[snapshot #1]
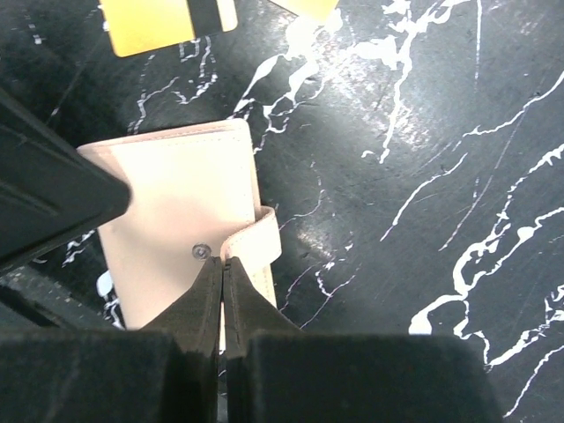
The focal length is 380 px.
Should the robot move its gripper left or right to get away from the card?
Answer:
right
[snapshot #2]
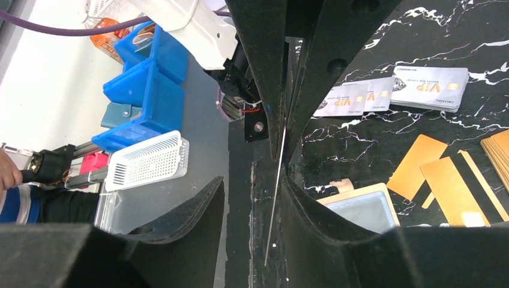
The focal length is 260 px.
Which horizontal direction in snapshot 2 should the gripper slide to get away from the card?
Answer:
left
